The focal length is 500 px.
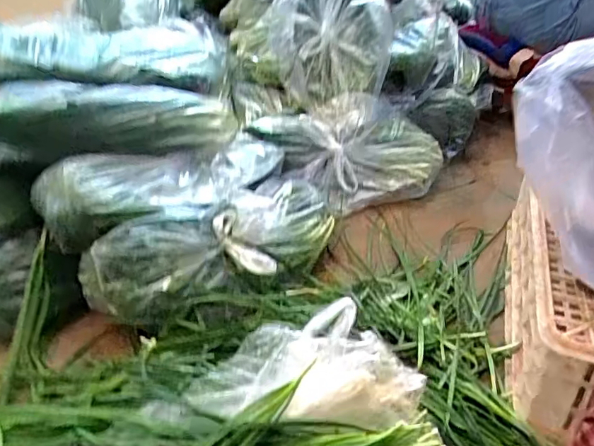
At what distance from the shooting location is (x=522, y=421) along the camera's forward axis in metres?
0.63

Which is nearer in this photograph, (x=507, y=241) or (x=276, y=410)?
(x=276, y=410)

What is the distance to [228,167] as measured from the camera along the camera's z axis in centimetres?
86.1

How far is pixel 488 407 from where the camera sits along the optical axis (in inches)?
25.62

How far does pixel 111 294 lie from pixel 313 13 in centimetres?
78.4

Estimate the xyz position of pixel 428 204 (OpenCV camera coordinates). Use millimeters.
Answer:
(289, -40, 1092)

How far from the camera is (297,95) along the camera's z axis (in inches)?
48.44

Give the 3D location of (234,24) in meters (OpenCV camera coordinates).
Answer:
(-0.160, -0.512, 1.316)

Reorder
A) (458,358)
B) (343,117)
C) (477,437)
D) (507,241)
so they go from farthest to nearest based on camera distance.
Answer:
(343,117) > (507,241) > (458,358) > (477,437)

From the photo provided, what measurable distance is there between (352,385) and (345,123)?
731 millimetres

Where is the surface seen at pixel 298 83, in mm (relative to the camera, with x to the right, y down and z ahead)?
(3, -337, 1218)

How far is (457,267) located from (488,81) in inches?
30.25

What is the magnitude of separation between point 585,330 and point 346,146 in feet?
2.15

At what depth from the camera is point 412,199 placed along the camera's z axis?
1099 millimetres

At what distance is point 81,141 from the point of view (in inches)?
32.89

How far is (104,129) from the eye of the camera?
84.5cm

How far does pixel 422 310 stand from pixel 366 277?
0.419 feet

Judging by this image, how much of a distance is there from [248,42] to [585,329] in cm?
99.2

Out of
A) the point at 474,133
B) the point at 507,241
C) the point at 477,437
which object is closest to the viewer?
the point at 477,437

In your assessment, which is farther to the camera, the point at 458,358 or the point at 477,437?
the point at 458,358

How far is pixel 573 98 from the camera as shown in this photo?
0.50m

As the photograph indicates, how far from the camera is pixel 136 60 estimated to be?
909 mm

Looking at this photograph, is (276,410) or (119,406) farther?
(119,406)
